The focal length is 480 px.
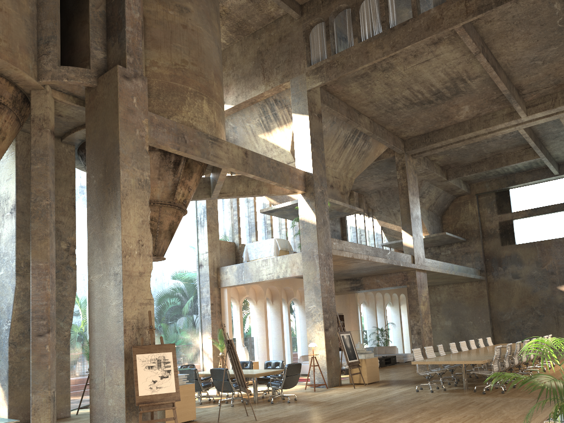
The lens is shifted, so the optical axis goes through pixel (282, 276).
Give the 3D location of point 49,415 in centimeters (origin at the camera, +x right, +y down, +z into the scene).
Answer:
(-399, 237, 829)

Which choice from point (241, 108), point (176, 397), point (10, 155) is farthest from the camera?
point (241, 108)

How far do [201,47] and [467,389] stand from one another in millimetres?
10403

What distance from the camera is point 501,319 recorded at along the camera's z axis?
2651 cm

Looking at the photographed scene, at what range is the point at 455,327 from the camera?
27715 millimetres

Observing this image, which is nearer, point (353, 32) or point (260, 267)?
point (353, 32)

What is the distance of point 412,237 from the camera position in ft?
65.4

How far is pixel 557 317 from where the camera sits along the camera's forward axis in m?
24.8

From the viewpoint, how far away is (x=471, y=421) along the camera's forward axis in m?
7.82

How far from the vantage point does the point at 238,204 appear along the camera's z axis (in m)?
18.2

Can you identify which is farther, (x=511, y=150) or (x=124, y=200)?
(x=511, y=150)

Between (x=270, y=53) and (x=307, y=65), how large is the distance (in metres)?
1.69

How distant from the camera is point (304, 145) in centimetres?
1450

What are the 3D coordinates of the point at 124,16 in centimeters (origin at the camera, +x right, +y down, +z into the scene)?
(-287, -474, 882)

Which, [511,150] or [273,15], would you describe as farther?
[511,150]

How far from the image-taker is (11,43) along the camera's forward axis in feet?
26.8

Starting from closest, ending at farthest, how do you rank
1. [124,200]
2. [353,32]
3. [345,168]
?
[124,200] → [353,32] → [345,168]

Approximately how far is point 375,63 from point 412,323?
10.2m

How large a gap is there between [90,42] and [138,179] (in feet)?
9.29

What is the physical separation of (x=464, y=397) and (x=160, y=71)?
9.77 m

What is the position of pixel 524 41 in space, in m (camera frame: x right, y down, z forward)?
(6.83, -6.66, 13.66)

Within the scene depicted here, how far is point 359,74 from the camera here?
587 inches

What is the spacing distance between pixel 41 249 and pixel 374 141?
14551 millimetres
